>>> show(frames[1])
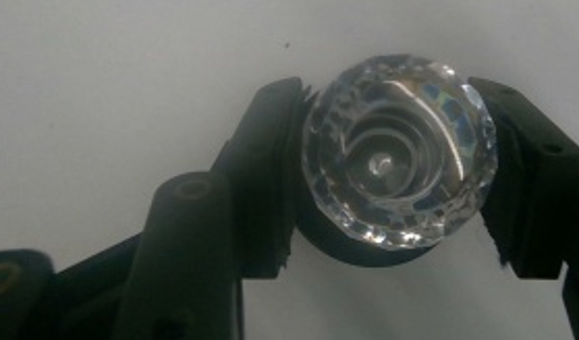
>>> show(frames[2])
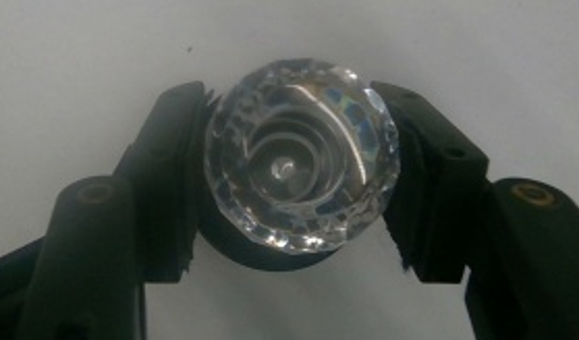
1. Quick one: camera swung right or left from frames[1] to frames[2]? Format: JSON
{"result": "right"}
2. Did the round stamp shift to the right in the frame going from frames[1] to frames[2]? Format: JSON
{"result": "no"}
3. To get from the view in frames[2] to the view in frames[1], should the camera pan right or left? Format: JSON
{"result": "left"}
